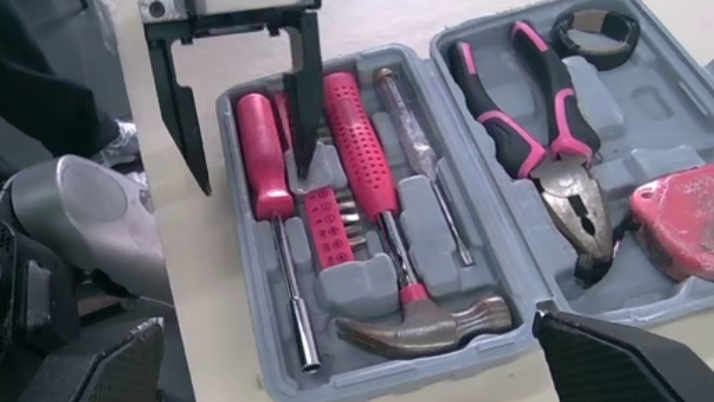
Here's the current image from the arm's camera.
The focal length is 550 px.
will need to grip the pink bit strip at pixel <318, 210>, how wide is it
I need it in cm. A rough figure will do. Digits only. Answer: 2
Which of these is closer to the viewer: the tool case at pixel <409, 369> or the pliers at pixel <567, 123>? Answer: tool case
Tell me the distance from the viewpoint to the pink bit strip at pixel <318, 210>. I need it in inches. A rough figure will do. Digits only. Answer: 11
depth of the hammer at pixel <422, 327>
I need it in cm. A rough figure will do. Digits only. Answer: 24
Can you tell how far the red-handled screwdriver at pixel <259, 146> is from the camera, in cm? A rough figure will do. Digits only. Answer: 30
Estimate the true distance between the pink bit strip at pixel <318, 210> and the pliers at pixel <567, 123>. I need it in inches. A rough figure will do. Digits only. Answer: 5
